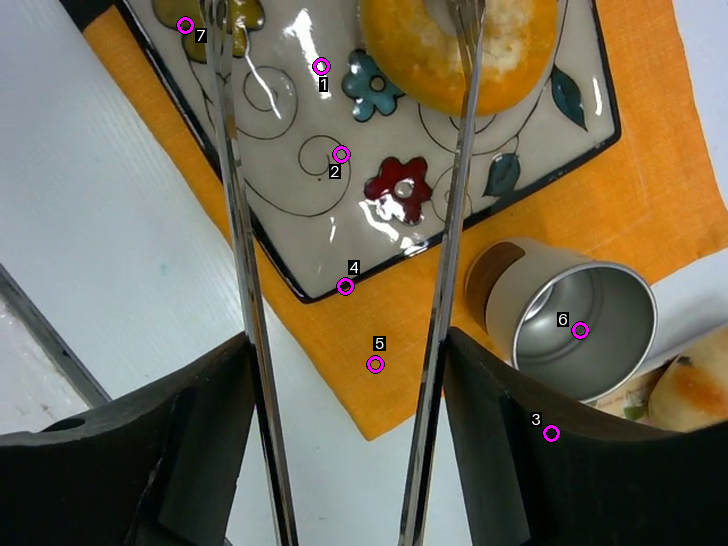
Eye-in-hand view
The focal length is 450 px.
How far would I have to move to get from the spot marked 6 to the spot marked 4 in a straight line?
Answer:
14.2 cm
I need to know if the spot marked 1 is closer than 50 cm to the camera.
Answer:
yes
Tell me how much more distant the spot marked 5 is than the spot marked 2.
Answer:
5.1 cm
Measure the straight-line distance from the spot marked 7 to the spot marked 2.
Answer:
9.4 cm
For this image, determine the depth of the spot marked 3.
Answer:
6.3 cm
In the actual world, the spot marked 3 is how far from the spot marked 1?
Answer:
21.2 cm
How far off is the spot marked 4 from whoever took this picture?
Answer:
26.0 cm
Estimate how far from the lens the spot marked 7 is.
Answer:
20.8 cm
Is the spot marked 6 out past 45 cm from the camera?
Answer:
no
